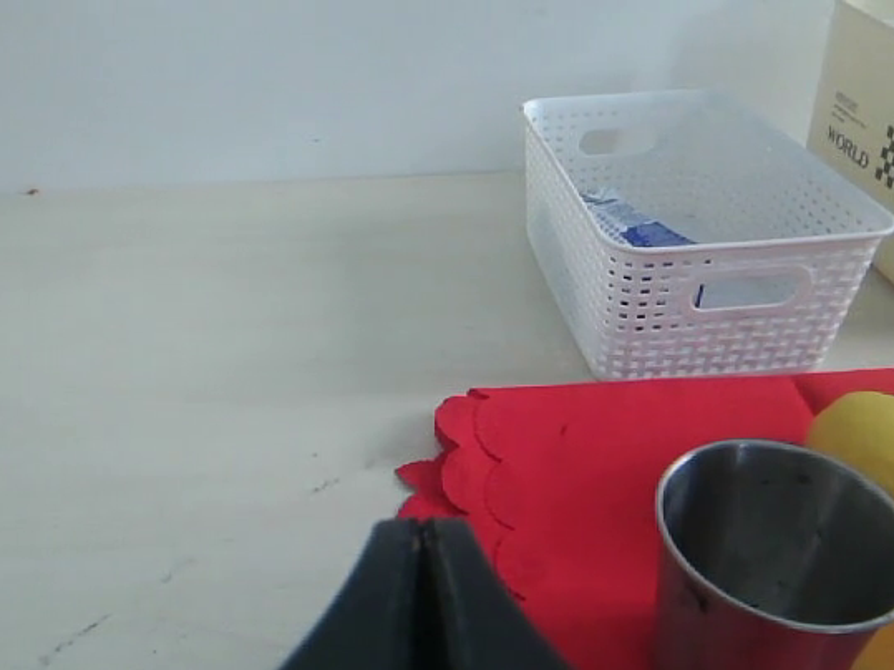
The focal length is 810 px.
1. if the gripper stays where it is, does the cup near 791,556 have to go left to line up with it?
yes
2. In this view, are the fingertips located to the left of the lemon near 876,432?
yes
3. Is a 0.3 m forward movement of the gripper going to overshoot the cup near 791,556 with the fingertips?
yes
4. Which way does the cup near 791,556 have to go in the picture to reach the lemon near 876,432? Up or down?
up
